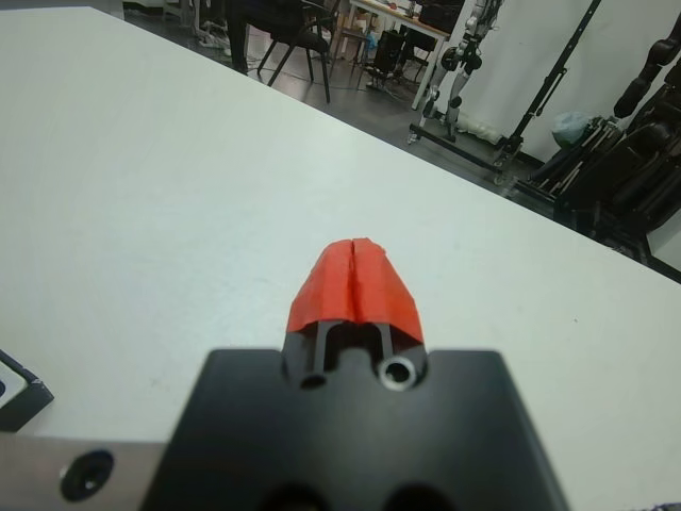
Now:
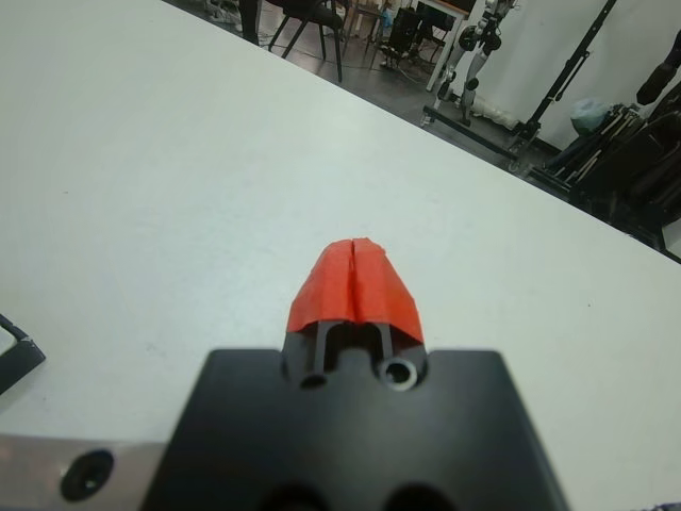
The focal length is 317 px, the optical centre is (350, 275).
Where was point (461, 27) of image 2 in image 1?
[443, 48]
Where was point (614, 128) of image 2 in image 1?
[594, 140]
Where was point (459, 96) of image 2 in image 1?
[443, 113]
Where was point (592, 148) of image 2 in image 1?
[574, 160]
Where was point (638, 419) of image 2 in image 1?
[626, 431]
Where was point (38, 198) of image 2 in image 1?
[40, 237]
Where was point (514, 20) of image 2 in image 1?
[493, 41]
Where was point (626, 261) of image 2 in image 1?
[608, 274]
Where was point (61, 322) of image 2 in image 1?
[66, 360]
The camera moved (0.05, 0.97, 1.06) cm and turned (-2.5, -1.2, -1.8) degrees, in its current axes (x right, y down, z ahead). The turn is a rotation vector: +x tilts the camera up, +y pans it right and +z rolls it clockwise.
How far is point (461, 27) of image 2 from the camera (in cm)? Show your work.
In image 1: (443, 48)
Lens distortion: small
Corrected for the turn = (443, 48) rotated by (2.5, 1.2, 1.8) degrees = (461, 28)
Disparity in y = 28 − 27 = 1 px, too small to triangulate
Estimated depth ≈ 282.5 cm
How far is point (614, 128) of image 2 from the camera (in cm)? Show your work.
In image 1: (594, 140)
Lens distortion: small
Corrected for the turn = (594, 140) rotated by (2.5, 1.2, 1.8) degrees = (614, 129)
Disparity in y = 129 − 128 = 1 px, too small to triangulate
Estimated depth ≈ 224.6 cm
